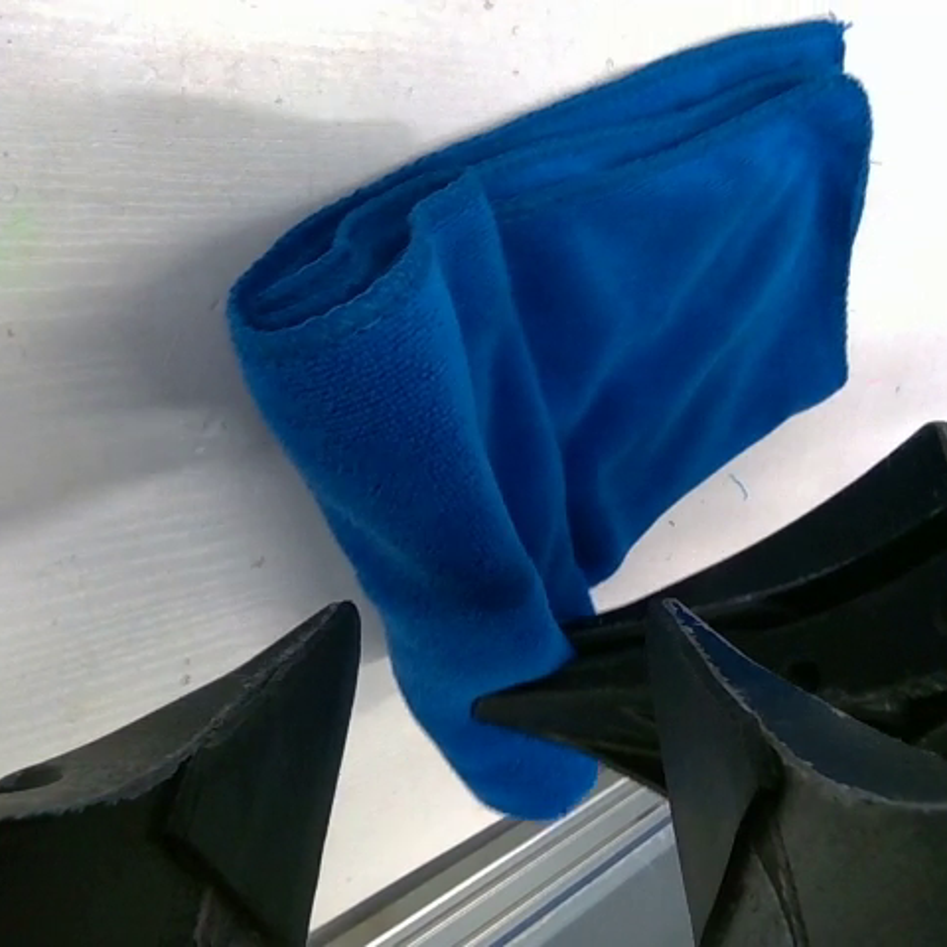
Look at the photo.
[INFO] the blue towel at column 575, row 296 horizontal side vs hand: right
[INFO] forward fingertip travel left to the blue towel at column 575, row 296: 97 mm
